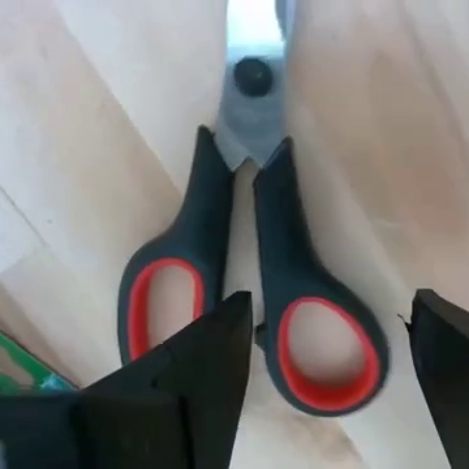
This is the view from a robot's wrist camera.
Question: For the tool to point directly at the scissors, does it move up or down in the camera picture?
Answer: Shift up.

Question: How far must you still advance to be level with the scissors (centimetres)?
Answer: Around 3 centimeters forward.

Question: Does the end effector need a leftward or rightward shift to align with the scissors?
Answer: Easy: left.

